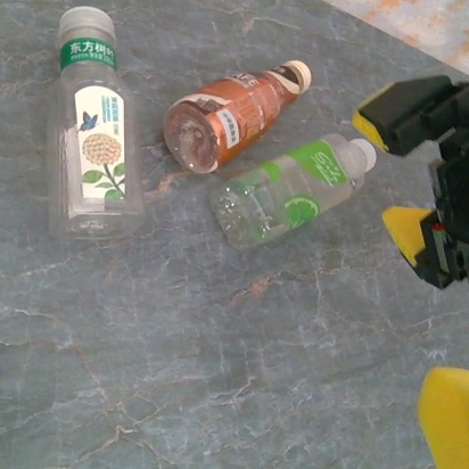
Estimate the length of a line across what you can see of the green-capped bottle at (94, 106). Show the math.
True size ≈ 16.4 cm
Opposite edges: (92, 7), (97, 236)
Apparent size = √((97 − 92)² + (236 − 7)²) = 229 px
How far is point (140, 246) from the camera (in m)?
0.334
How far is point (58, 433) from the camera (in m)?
0.279
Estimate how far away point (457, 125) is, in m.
0.280
